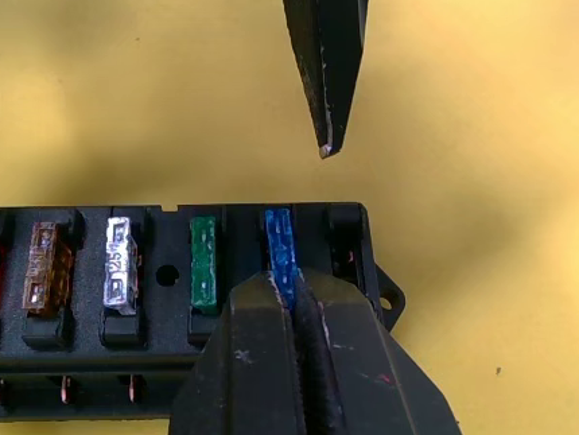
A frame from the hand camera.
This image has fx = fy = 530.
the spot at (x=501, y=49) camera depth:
19cm.
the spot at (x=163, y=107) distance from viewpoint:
16cm.
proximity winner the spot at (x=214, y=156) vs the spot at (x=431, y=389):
The spot at (x=431, y=389).
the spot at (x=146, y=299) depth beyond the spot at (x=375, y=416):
5cm.
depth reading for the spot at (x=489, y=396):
13cm.
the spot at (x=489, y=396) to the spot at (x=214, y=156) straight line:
10cm.
